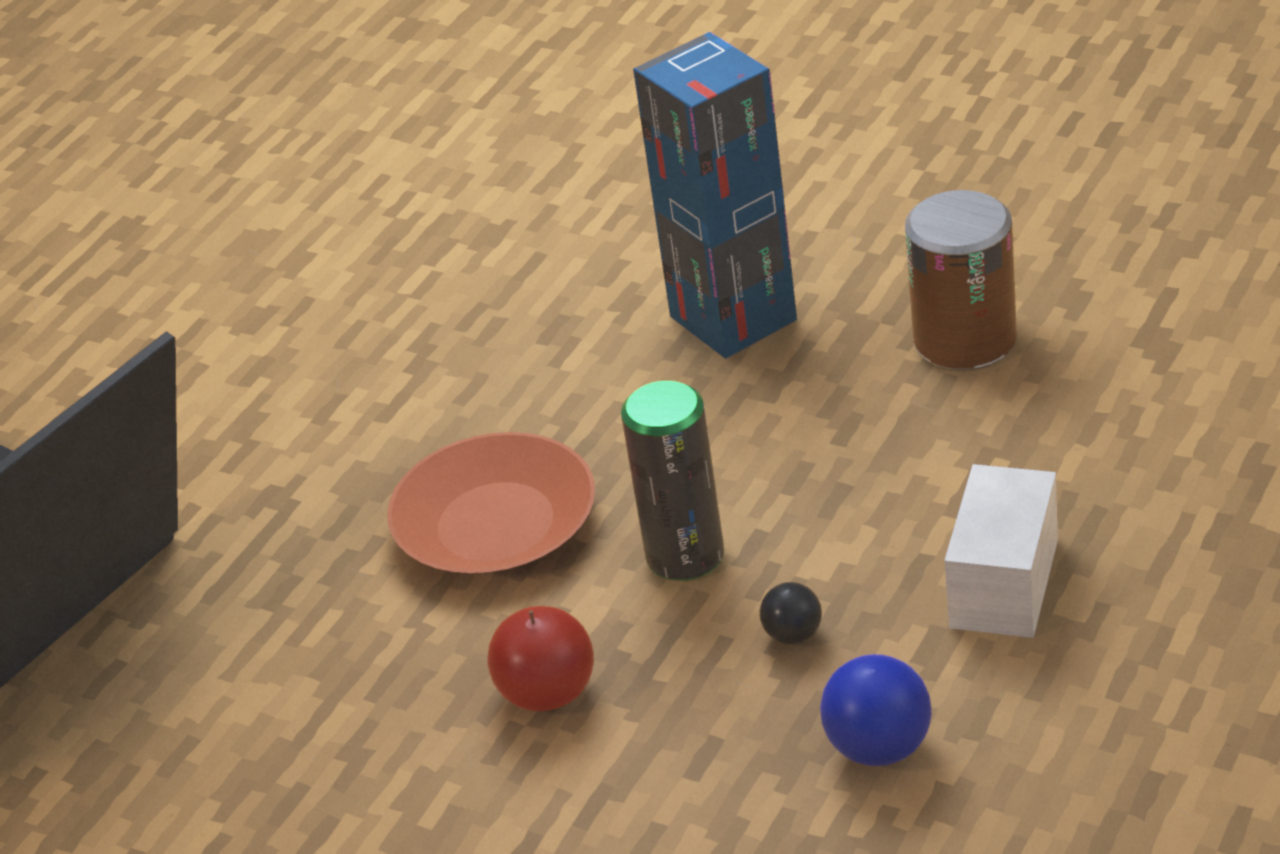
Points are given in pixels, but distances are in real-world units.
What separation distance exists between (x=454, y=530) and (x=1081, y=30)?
0.749m

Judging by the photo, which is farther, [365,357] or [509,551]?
[365,357]

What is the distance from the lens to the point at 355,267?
6.648ft

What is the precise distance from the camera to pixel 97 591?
174.7cm

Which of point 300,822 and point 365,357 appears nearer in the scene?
point 300,822

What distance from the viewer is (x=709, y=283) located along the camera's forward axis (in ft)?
6.043

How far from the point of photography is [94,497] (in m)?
1.669

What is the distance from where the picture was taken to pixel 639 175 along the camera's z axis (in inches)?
81.68

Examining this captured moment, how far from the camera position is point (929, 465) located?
176.2 cm

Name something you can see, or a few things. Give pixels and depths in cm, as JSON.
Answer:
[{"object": "can", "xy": [673, 480], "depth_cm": 164.3}, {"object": "ball", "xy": [790, 613], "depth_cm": 162.0}]

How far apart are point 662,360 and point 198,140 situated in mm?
539

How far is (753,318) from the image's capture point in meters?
1.875

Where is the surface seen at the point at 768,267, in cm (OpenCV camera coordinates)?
(9.3, -11.5, 185.8)

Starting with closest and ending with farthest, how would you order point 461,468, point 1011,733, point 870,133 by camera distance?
1. point 1011,733
2. point 461,468
3. point 870,133

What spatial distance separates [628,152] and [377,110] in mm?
240

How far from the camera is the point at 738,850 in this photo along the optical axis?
4.991ft

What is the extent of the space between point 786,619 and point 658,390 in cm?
16.7

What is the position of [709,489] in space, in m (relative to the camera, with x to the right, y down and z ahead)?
(0.045, 0.040, 1.666)
